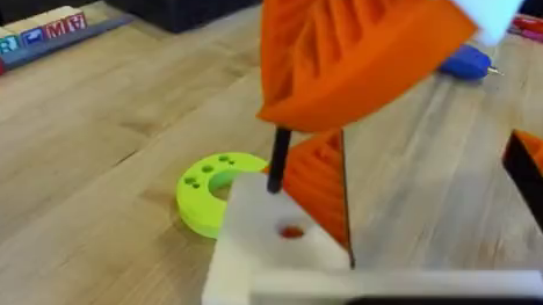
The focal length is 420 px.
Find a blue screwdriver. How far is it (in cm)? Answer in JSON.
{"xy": [467, 65], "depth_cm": 58.3}
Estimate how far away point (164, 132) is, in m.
0.436
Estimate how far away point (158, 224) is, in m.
0.343
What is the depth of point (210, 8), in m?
0.644
